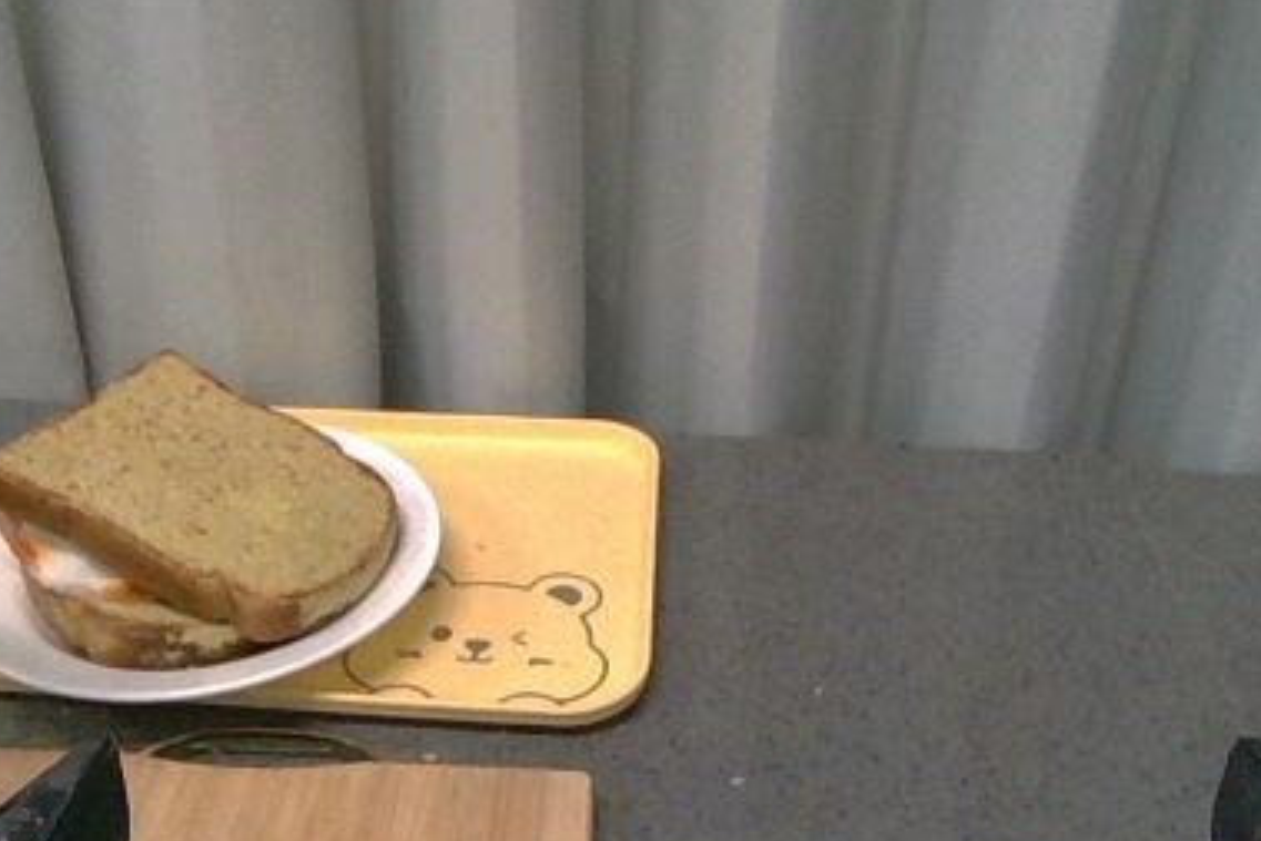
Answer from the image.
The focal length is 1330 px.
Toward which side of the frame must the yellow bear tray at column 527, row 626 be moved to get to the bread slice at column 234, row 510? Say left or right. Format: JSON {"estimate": "left"}
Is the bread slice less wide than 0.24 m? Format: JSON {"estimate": true}
